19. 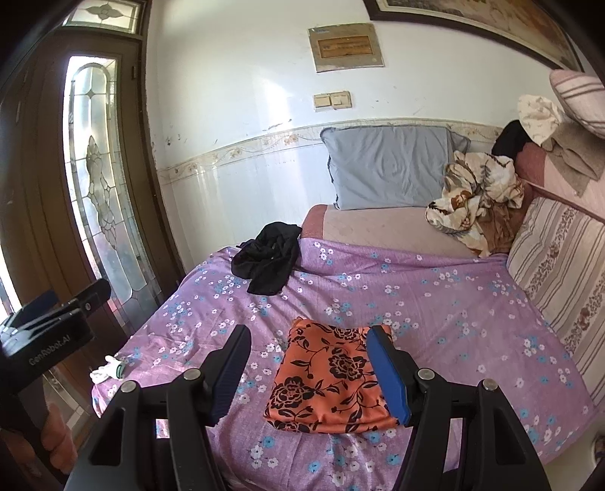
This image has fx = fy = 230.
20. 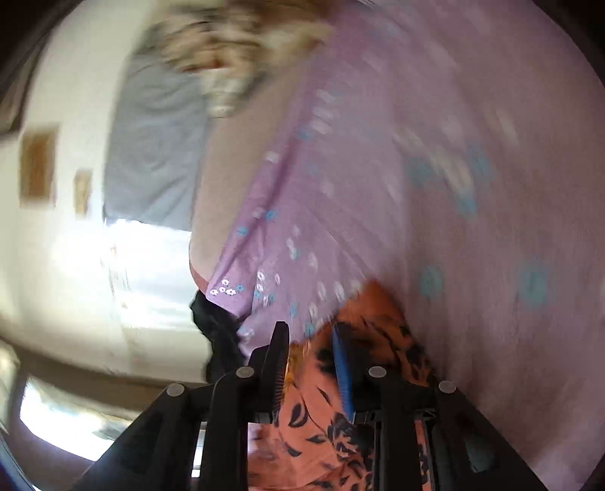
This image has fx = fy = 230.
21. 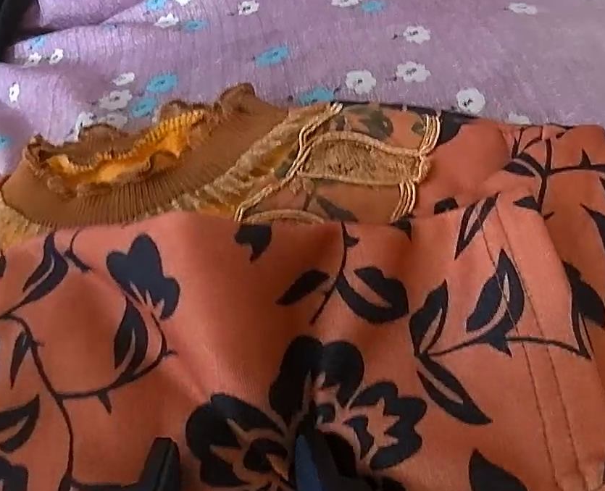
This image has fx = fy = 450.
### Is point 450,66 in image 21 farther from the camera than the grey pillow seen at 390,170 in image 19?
no

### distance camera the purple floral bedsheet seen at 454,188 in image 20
about 5.2 inches

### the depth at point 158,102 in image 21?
about 10.1 inches

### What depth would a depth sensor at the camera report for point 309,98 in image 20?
about 14.0 inches

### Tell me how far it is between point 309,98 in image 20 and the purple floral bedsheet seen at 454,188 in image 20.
about 14.2 inches

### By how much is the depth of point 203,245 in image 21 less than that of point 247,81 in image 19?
29.4 inches

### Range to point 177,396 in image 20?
about 2.5 inches

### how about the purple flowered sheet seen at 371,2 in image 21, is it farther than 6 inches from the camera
yes

